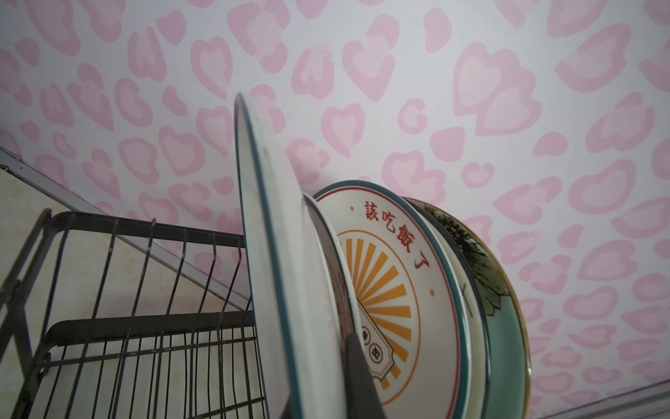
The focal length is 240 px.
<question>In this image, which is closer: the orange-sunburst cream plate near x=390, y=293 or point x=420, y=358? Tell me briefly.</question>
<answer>Looks like point x=420, y=358.</answer>
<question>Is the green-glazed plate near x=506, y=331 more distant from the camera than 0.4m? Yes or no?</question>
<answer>no</answer>
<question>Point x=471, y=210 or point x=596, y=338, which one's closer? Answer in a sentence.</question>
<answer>Point x=471, y=210 is closest.</answer>
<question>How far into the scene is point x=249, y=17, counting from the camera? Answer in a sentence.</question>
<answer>The camera is 0.281m from point x=249, y=17.</answer>
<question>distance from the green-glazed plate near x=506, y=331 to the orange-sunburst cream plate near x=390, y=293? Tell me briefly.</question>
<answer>Roughly 0.071m in a straight line.</answer>
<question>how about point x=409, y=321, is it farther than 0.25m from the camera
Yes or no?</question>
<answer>no</answer>
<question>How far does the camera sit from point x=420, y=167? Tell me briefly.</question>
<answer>Approximately 0.338m.</answer>
